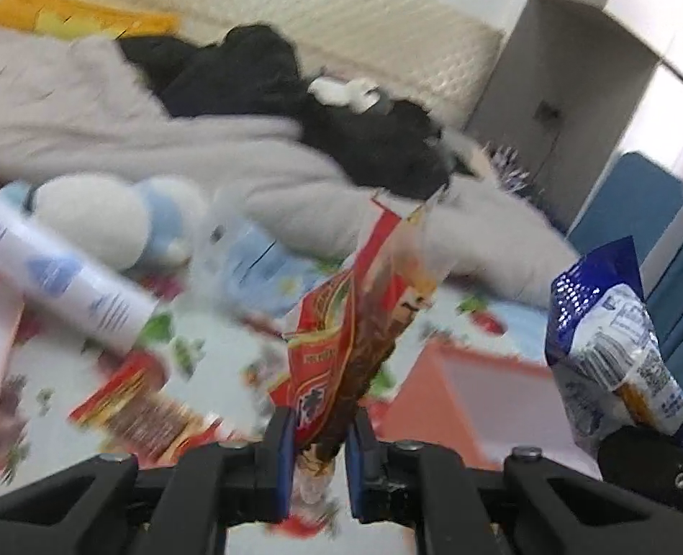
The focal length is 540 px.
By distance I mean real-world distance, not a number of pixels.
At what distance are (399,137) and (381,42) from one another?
989 millimetres

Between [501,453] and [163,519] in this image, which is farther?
[501,453]

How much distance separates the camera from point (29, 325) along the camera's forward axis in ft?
1.470

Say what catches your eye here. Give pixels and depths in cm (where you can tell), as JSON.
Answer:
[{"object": "plush toy", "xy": [107, 217], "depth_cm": 48.8}, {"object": "white bottle", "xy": [57, 282], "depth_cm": 42.1}, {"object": "red snack packet", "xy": [359, 332], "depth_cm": 12.8}, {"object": "grey blanket", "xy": [93, 124]}, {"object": "blue chair", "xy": [632, 203], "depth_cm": 175.1}]

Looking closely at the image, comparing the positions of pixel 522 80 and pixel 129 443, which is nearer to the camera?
pixel 129 443

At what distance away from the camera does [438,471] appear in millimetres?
94

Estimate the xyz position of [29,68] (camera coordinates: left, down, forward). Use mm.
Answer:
(611, -419, 880)

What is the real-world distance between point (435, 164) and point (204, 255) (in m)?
0.595

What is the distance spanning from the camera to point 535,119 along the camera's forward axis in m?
2.178

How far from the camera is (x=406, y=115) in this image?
1.656 meters

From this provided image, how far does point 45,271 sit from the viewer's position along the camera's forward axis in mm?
418

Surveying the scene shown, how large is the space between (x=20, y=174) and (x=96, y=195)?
0.201 meters

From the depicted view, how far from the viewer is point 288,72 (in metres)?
1.070

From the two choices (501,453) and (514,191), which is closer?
(501,453)

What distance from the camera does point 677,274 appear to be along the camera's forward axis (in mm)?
2212

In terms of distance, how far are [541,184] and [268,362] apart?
1954 millimetres

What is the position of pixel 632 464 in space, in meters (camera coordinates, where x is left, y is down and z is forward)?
(-0.095, 0.060, 0.149)

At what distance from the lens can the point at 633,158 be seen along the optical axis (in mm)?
1765
